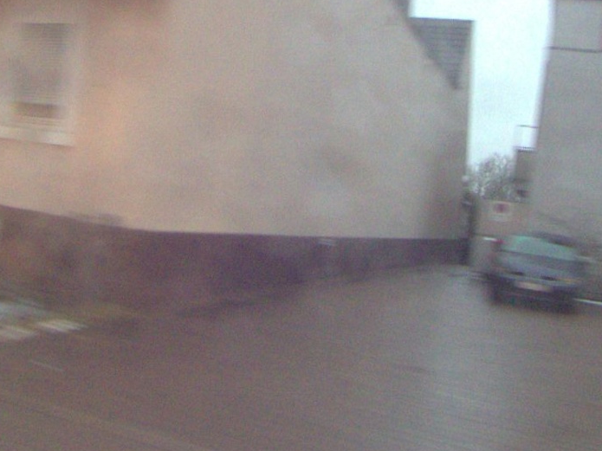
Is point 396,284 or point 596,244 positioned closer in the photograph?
point 396,284

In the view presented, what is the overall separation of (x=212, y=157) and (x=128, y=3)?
214cm

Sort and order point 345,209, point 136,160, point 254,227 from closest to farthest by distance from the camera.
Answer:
1. point 136,160
2. point 254,227
3. point 345,209

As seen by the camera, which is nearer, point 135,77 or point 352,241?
point 135,77

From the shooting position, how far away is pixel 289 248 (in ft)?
45.3

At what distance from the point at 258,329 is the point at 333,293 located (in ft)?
16.7

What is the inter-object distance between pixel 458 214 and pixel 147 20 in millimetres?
28284

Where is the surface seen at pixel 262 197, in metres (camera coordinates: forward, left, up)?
(12.29, 0.56, 0.38)

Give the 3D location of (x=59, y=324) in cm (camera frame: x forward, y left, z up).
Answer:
(745, 215, -85)

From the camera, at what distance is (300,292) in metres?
13.2

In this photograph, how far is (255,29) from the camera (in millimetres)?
11030

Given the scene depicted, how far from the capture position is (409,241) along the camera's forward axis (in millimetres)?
24581

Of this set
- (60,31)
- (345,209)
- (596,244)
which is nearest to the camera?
(60,31)

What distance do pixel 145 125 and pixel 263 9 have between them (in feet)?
10.4

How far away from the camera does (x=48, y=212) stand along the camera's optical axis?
9462mm

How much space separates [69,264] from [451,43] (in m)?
25.3

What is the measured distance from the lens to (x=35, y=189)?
9.62 meters

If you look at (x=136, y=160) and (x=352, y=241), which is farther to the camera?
(x=352, y=241)

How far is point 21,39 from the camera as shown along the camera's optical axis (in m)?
9.89

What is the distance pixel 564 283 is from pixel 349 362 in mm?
9832

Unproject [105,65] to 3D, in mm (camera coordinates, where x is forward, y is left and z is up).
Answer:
(9141, 2140, 1685)

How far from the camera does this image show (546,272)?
54.9 feet

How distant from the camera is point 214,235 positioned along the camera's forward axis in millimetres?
10600
